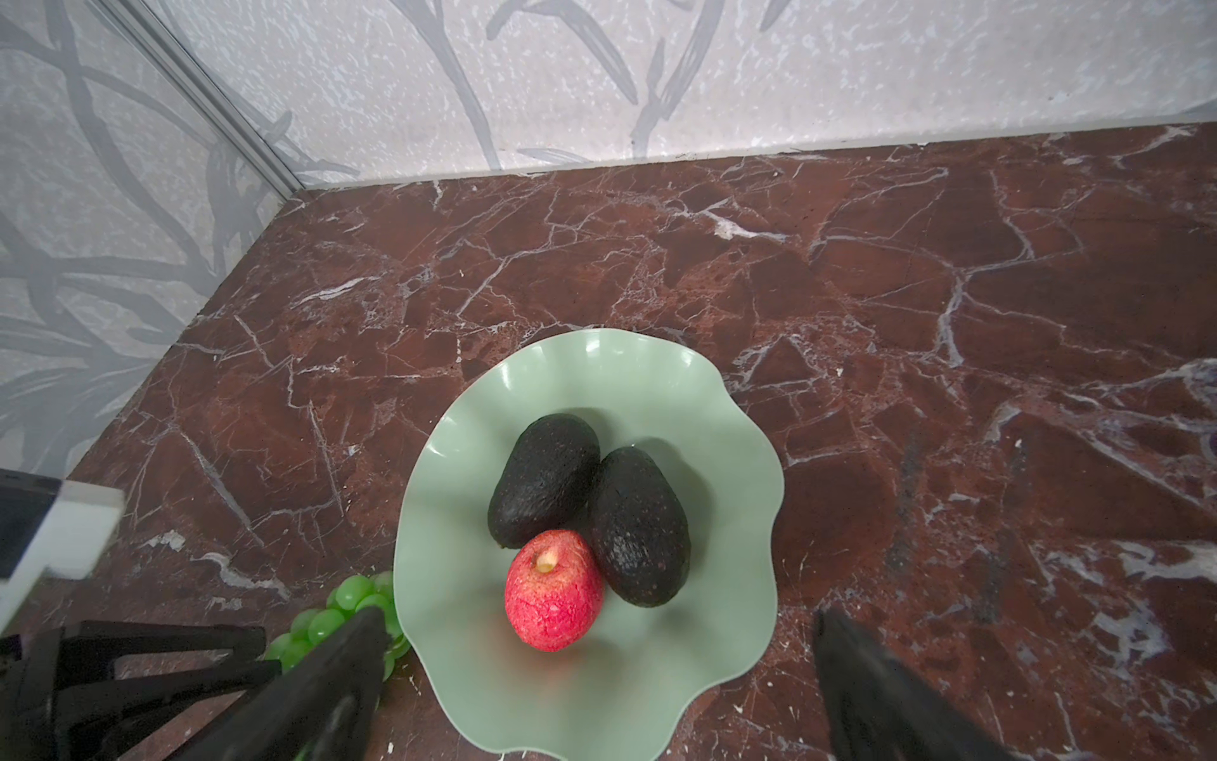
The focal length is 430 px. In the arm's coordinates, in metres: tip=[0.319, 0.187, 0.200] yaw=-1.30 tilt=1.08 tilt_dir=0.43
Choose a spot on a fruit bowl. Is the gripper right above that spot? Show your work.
Fruit bowl: at (593, 701)
Where the gripper would land: (669, 661)
Error right in the image ~ -0.040 m
Error up in the image ~ -0.015 m
Image right, in the arm's axes = (cos(yaw), sin(yaw)) = (cos(-1.30), sin(-1.30)) = (0.267, -0.964)
Image up, in the arm's axes = (-sin(yaw), cos(yaw)) = (0.964, 0.267)
Move = error right * image right + error up * image up = -0.040 * (0.267, -0.964) + (-0.015) * (0.964, 0.267) = (-0.025, 0.035) m
Target = tip + move = (0.319, 0.187) + (-0.025, 0.035) = (0.294, 0.222) m
Length of the move = sqrt((-0.025)**2 + 0.035**2) = 0.043 m
Lined up (within 0.02 m)? 0.043 >= 0.02, so no
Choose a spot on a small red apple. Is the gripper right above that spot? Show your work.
Small red apple: at (555, 585)
Where the gripper would land: (669, 661)
Error right in the image ~ -0.057 m
Error up in the image ~ 0.034 m
Image right, in the arm's axes = (cos(yaw), sin(yaw)) = (cos(-1.30), sin(-1.30)) = (0.267, -0.964)
Image up, in the arm's axes = (-sin(yaw), cos(yaw)) = (0.964, 0.267)
Move = error right * image right + error up * image up = -0.057 * (0.267, -0.964) + 0.034 * (0.964, 0.267) = (0.018, 0.064) m
Target = tip + move = (0.319, 0.187) + (0.018, 0.064) = (0.337, 0.251) m
Length of the move = sqrt(0.018**2 + 0.064**2) = 0.066 m
Lined up (within 0.02 m)? 0.066 >= 0.02, so no
